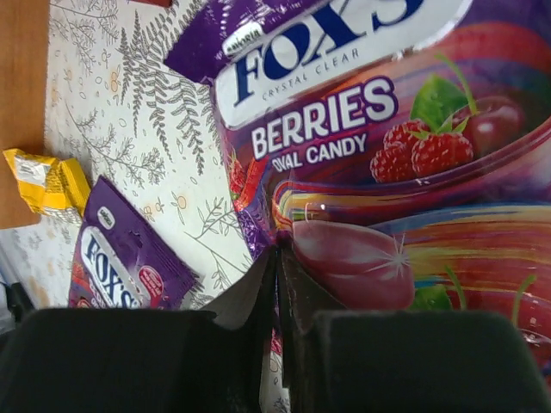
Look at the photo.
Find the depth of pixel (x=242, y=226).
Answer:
~0.16m.
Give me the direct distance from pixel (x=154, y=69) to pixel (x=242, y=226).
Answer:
~0.12m.
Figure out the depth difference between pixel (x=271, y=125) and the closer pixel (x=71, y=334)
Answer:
~0.09m.
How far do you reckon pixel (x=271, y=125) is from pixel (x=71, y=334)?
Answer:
~0.10m.
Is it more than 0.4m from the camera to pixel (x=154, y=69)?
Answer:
Nope.
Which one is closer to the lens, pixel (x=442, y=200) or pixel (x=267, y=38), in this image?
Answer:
Pixel (x=442, y=200).
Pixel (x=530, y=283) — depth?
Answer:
~0.09m.
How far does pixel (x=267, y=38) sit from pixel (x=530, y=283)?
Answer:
~0.11m.
